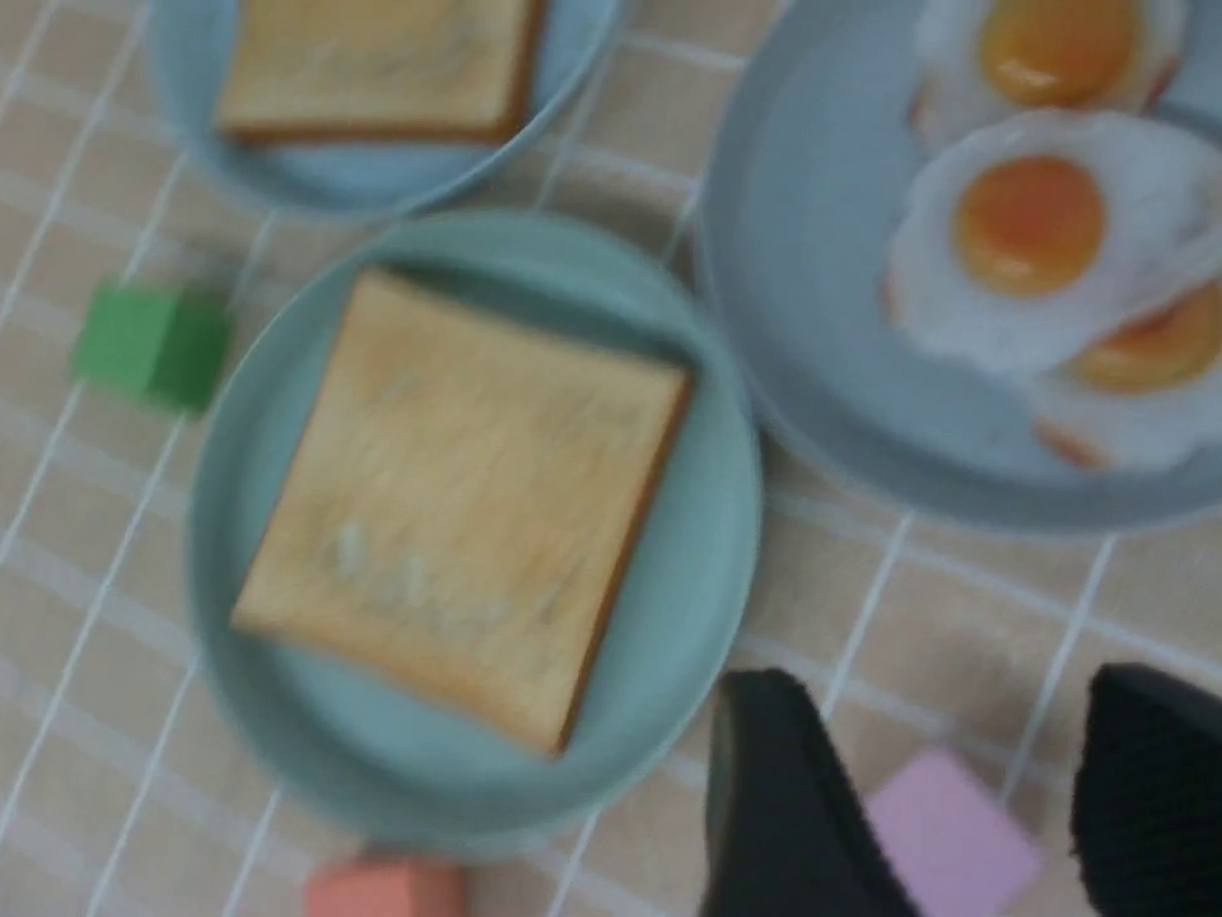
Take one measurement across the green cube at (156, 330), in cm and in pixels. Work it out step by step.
Physical size ~ 3.8 cm
Opposite edges: (139, 400), (166, 291)
Size in the image = sqrt((166 - 139)**2 + (400 - 291)**2) = 112 px
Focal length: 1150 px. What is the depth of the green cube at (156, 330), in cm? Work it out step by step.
Distance = focal length * physical size / size in the image = 1150 * 3.8 / 112 = 39.0 cm
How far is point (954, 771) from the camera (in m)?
0.27
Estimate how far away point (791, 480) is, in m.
0.33
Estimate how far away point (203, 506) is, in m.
0.39
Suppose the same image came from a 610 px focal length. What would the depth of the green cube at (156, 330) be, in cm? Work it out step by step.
Distance = focal length * physical size / size in the image = 610 * 3.8 / 112 = 20.7 cm
